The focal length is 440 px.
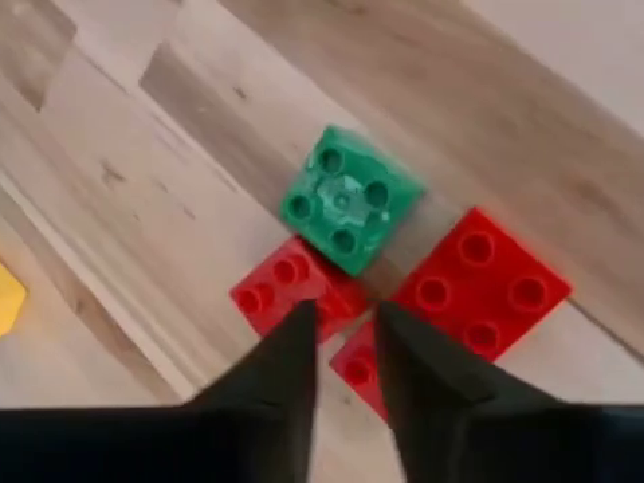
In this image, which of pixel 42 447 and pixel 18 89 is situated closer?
pixel 42 447

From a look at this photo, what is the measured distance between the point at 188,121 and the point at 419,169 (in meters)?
0.091

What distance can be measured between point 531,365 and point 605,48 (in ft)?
0.299

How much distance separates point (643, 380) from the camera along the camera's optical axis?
123mm

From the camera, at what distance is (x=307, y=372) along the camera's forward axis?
7.4 cm

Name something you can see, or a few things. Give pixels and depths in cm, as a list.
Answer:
- green square block (349, 200): 12.2 cm

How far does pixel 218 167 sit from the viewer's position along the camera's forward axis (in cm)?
16.5

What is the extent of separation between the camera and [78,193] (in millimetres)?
194

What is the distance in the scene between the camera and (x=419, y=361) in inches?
2.90

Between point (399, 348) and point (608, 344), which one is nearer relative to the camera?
point (399, 348)

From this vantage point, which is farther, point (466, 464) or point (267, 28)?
point (267, 28)

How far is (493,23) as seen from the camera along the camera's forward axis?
0.126 meters

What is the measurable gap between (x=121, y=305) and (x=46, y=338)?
5.7 centimetres

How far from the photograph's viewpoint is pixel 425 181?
13.8 centimetres

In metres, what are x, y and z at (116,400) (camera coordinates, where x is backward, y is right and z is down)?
(-0.200, -0.096, 0.074)

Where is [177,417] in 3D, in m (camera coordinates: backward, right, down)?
(-0.035, -0.012, 0.014)

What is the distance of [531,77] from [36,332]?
9.52 inches

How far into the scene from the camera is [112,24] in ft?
0.576
